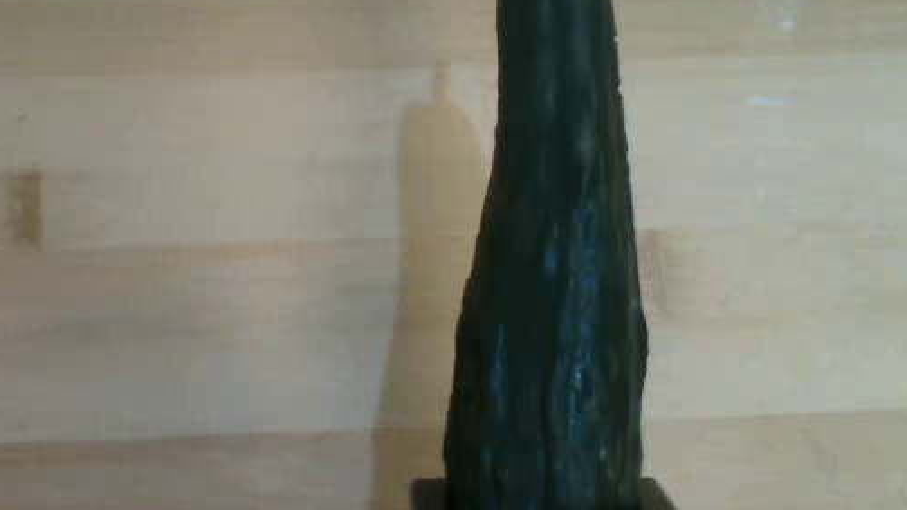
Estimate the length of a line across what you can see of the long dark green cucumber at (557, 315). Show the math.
Actual span: about 2.7 cm
Endpoints: (460, 316), (642, 315)
Span in pixels = sqrt((642 - 460)^2 + (316 - 315)^2) = 182 px
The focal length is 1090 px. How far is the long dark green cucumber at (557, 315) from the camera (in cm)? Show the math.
Depth = focal length * actual span / span in pixels = 1090 * 2.7 / 182 = 16.2 cm
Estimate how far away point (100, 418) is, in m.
0.256
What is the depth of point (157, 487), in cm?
25.0
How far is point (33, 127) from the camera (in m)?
0.282
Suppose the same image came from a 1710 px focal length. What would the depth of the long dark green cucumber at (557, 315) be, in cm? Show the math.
Depth = focal length * actual span / span in pixels = 1710 * 2.7 / 182 = 25.4 cm
